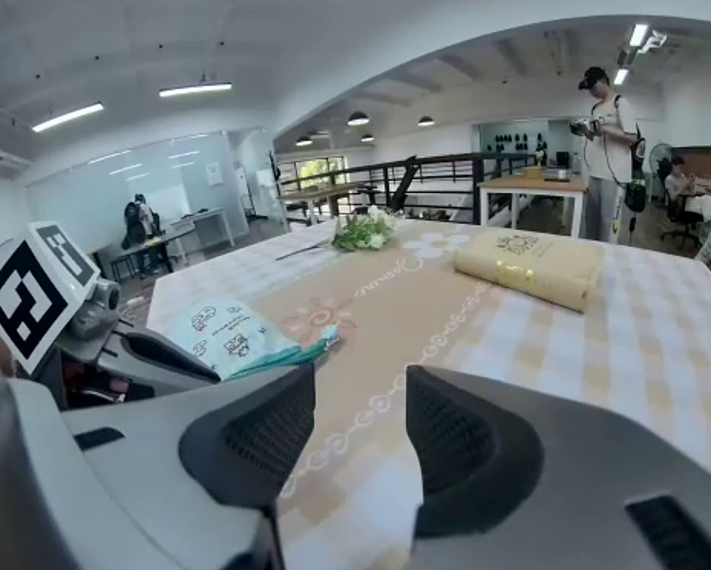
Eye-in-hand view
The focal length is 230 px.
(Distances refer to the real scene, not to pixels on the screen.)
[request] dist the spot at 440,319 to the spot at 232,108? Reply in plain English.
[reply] approx 578.8 centimetres
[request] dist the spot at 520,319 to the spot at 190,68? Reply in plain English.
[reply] approx 539.9 centimetres
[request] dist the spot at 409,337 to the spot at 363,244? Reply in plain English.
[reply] approx 33.7 centimetres
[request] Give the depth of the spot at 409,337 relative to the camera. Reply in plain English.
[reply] Approximately 27.7 centimetres.
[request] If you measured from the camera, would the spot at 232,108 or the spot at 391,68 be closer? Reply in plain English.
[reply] The spot at 391,68 is in front.
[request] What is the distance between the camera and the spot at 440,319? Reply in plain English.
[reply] Its depth is about 29.6 centimetres.
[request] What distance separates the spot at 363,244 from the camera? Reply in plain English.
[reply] It's roughly 56.7 centimetres from the lens.
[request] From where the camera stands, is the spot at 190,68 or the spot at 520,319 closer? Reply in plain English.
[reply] The spot at 520,319 is nearer the lens.
